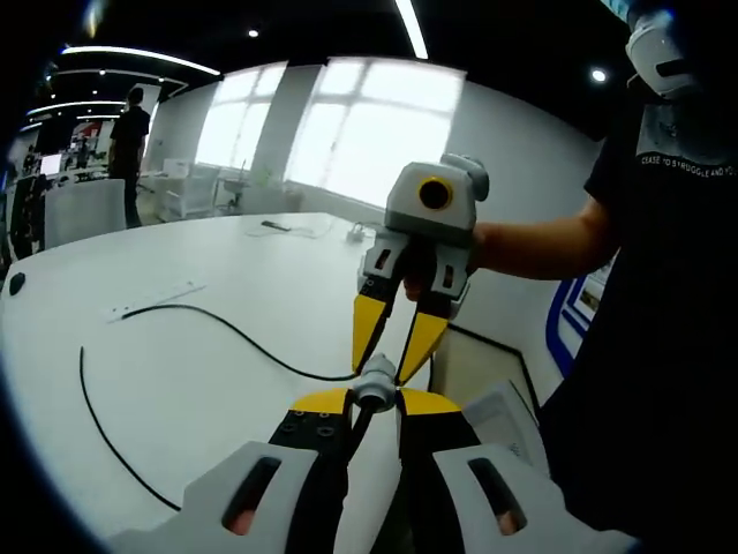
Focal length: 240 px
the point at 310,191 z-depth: 9 ft
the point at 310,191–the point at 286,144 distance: 3 ft
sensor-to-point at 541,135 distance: 6 ft
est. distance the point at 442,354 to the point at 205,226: 7 ft
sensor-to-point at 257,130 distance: 9 ft
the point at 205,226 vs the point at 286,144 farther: The point at 286,144
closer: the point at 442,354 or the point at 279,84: The point at 442,354
